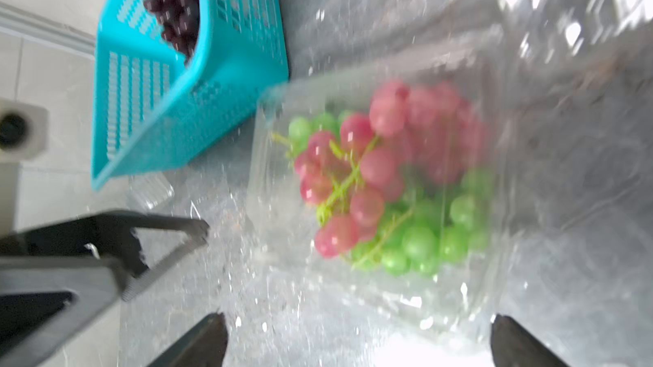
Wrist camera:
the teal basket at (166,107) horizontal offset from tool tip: 16.5 centimetres left
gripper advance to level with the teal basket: 16.2 centimetres
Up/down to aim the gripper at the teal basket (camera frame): up
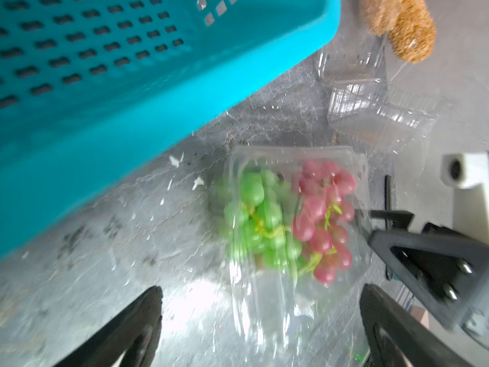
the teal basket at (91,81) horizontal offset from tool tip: 10.4 centimetres left
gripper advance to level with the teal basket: 7.6 centimetres
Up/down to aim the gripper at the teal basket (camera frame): up
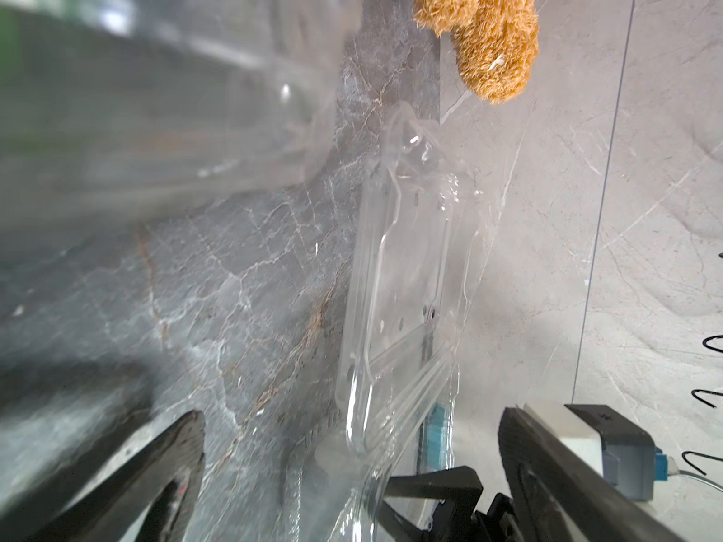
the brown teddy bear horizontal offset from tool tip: 11.7 centimetres right
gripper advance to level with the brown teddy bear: 24.1 centimetres
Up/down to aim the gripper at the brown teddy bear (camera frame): up
